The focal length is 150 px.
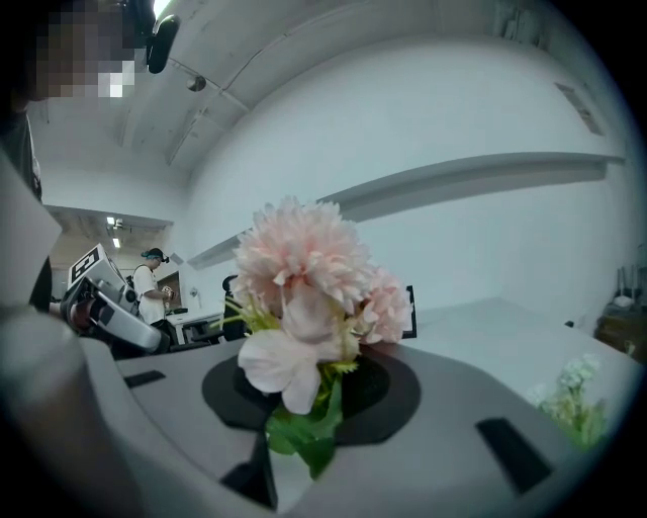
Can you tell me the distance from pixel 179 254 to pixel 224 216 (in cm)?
131.1

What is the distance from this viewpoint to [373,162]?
2.333ft

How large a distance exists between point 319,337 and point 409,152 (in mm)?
928

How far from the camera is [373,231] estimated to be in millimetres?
854

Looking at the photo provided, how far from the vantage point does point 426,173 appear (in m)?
0.649

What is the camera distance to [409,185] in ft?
2.478

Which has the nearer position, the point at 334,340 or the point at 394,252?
the point at 334,340

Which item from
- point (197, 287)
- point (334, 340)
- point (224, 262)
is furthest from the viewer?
point (197, 287)

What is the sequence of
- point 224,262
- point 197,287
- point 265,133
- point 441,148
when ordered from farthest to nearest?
point 197,287
point 224,262
point 265,133
point 441,148

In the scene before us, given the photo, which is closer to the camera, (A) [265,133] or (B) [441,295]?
(B) [441,295]

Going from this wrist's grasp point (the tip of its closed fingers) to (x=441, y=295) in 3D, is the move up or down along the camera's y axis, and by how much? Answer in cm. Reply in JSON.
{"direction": "down", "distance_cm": 14.9}

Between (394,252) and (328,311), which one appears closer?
(328,311)

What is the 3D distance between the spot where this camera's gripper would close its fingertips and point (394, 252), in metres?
0.819

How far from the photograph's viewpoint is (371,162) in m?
0.716

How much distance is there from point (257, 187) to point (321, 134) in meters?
0.630

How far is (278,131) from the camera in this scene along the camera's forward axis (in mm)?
1044

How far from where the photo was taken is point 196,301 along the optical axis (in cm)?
182.9

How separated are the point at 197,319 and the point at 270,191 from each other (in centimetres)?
144.7

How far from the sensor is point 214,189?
1466 mm

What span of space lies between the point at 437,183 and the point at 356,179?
47.2 cm

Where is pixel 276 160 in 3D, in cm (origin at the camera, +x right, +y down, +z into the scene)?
(-31.2, -74.3, 103.1)

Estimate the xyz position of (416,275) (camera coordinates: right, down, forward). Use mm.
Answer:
(529, 96, 735)

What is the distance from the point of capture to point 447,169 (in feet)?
1.966

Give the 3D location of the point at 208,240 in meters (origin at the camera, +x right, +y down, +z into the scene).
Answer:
(-1.187, -0.191, 1.463)

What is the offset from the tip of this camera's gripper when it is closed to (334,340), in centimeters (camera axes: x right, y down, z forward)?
(1.6, -0.7, -2.8)

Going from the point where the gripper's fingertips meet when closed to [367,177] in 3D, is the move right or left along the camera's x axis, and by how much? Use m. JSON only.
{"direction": "right", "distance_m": 0.269}

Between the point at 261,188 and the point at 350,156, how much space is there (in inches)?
27.55
